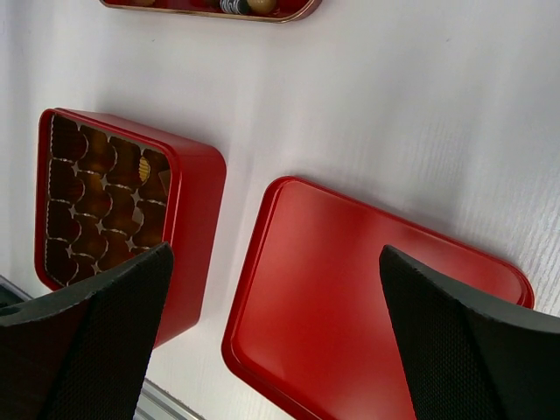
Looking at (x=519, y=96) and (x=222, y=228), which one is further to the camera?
(x=222, y=228)

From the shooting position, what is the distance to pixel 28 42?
415 mm

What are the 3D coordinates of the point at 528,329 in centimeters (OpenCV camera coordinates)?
(4.5, 2.2, 6.1)

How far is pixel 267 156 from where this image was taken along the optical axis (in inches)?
10.72

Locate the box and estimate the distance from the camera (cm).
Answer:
[197,220], 28.0 cm

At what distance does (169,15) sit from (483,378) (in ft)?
1.13

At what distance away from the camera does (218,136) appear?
0.964ft

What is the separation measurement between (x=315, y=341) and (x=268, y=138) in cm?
16.5

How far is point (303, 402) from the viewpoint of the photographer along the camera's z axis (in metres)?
0.28

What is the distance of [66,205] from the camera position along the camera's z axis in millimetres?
339

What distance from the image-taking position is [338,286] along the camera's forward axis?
25.5 centimetres

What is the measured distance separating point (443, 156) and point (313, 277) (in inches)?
4.95

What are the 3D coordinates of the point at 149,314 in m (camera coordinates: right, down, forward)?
(-0.048, 0.038, 0.123)

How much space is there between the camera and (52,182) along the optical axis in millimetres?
341

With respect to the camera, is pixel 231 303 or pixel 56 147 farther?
pixel 56 147

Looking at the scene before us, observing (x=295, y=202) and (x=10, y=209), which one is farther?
(x=10, y=209)

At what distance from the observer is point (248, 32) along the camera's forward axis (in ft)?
0.88

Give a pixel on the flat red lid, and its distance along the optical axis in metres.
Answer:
(376, 298), 0.242 metres

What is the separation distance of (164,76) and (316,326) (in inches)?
10.19
